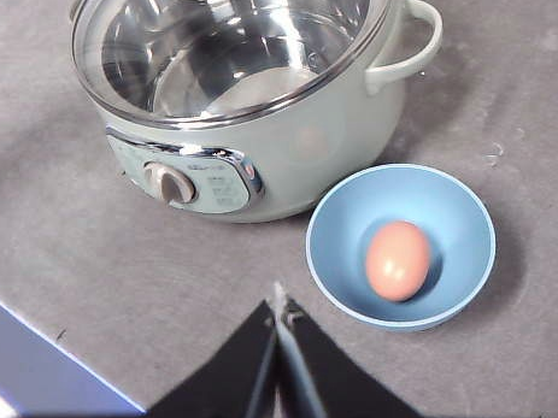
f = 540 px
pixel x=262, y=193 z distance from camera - 38.7 centimeters
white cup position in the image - Not visible
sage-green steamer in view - YES
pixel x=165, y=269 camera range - 44.9 centimeters
